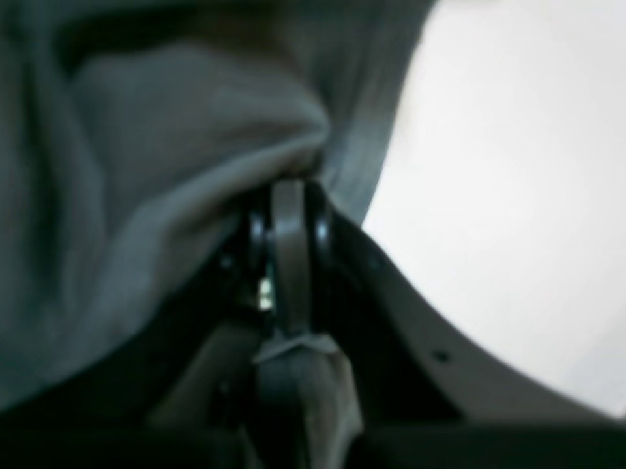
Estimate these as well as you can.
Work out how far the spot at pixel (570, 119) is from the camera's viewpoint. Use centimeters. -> approx. 13.0 cm
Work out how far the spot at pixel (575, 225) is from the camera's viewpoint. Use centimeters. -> approx. 15.1 cm
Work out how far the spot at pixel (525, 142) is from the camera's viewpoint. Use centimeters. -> approx. 12.8 cm
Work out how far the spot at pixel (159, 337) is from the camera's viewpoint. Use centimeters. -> approx. 6.1 cm
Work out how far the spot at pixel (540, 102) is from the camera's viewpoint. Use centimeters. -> approx. 12.3 cm
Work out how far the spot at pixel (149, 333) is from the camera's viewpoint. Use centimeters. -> approx. 6.2 cm
